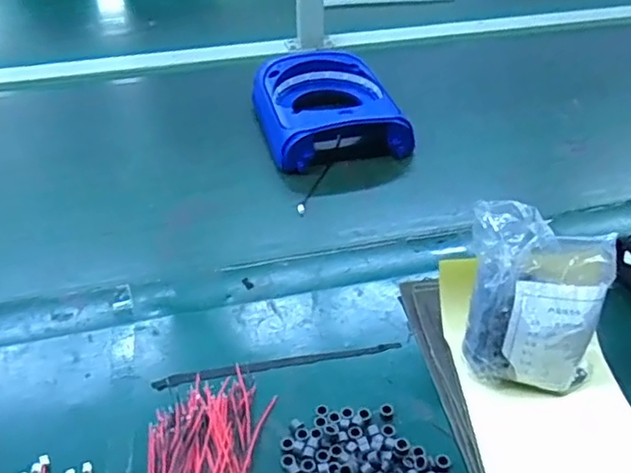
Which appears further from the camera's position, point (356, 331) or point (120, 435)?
point (356, 331)

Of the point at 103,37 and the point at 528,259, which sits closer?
the point at 528,259

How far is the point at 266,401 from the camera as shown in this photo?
44.9cm

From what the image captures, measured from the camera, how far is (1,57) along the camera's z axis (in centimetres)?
129.6

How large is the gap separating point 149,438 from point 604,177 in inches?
22.46

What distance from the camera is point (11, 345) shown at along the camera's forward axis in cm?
49.9

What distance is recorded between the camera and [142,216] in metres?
0.653

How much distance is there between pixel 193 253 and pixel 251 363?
6.24 inches

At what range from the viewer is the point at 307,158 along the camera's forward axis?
680mm

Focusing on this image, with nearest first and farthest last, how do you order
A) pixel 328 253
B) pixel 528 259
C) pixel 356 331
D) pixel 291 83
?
pixel 528 259
pixel 356 331
pixel 328 253
pixel 291 83

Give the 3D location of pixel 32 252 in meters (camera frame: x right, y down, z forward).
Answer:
(-0.287, 0.017, 0.601)

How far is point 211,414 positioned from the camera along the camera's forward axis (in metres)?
0.432

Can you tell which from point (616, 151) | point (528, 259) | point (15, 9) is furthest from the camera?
point (15, 9)

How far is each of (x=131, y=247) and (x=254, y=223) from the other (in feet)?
0.419

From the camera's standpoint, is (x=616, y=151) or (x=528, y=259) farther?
(x=616, y=151)

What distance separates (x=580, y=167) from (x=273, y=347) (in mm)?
451

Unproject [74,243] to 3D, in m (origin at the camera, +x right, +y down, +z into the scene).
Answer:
(-0.248, 0.008, 0.611)

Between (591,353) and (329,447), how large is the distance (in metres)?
0.225

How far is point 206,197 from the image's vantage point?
68.0 centimetres

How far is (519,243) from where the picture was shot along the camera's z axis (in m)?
0.412

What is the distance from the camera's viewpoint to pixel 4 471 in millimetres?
413

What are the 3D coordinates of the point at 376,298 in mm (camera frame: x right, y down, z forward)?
(55, 56, 536)
